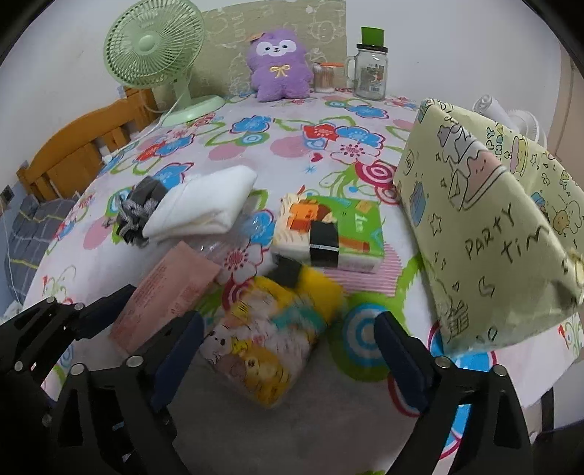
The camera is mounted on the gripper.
Locate a green tissue pack and estimate the distance from the camera (cm). If it isn't there, say 'N/A'. -> (x=335, y=230), 14.4 cm
Judge whether the yellow cartoon tissue pack at (x=275, y=331) lies more than 7 cm away from the camera. Yes or no? If it isn't there, say 'N/A'. -> yes
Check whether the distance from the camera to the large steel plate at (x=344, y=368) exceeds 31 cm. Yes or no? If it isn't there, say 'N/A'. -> N/A
Give a pixel on a purple plush, and its distance along the optical axis in cm. If it isn't there, say 'N/A'. -> (x=279, y=67), 40.1 cm
At what distance from the camera does the spot at (x=227, y=258) appear? Reply in plain English. -> Along the camera's viewing axis, the spot at (x=227, y=258) is 16.7 cm out.
